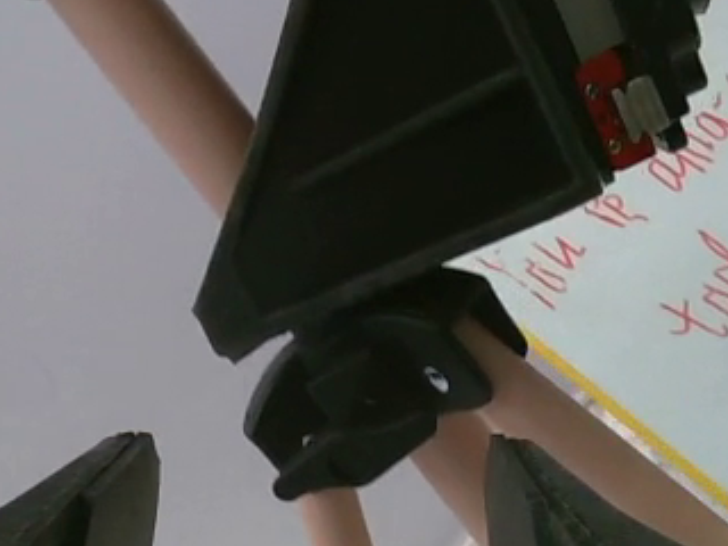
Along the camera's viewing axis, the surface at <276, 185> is 6.6 inches out.
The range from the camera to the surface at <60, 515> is 4.0 inches.
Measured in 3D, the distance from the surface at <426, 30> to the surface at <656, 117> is 1.6 inches.
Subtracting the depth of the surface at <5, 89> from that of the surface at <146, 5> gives -17.0 inches.
